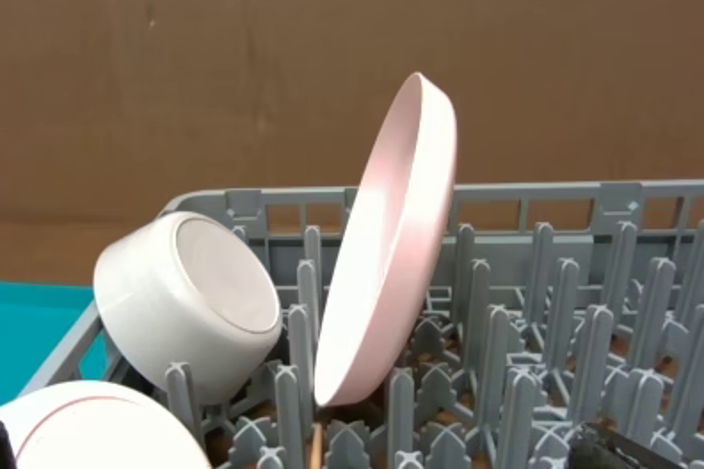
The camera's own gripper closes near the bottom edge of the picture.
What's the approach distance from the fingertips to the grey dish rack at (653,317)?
roughly 229 mm
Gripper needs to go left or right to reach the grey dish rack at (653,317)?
right
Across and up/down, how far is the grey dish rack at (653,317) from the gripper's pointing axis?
right 222 mm, down 117 mm
